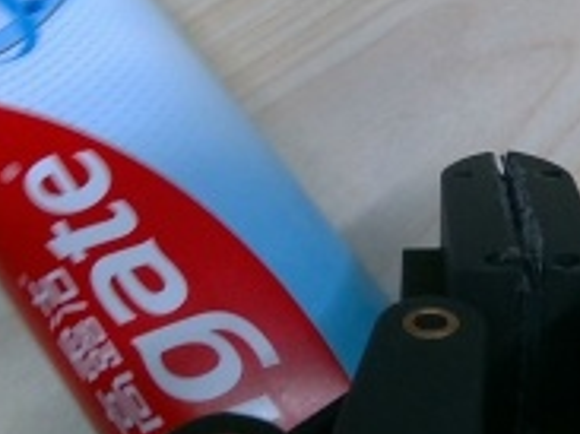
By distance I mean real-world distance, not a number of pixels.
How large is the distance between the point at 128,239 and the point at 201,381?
3.3cm

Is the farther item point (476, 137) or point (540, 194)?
point (476, 137)

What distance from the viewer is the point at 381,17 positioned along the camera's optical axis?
0.451ft

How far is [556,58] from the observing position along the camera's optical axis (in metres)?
0.129

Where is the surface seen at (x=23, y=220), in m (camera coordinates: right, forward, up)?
(-0.040, 0.117, 0.000)

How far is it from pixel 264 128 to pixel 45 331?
0.049 m

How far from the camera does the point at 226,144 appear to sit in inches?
4.79

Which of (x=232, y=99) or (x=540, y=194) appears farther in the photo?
(x=232, y=99)

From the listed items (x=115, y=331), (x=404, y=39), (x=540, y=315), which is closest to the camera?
(x=540, y=315)

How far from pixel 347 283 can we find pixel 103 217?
40 millimetres

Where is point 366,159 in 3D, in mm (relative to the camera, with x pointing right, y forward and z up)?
(14, 128, 11)

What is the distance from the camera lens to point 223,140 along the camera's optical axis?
12.2 cm

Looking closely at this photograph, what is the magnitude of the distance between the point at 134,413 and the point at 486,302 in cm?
5.2

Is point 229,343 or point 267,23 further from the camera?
point 267,23

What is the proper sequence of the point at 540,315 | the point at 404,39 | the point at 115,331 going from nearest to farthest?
1. the point at 540,315
2. the point at 115,331
3. the point at 404,39

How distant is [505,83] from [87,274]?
0.265 feet

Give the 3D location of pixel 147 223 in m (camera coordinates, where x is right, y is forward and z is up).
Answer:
(-0.021, 0.114, -0.001)

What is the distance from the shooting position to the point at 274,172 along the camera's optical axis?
12.1 cm

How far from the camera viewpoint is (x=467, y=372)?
6.3 cm

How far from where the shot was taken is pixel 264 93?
13.5 cm

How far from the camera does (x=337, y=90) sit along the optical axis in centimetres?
13.3

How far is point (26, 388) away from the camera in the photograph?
123 mm
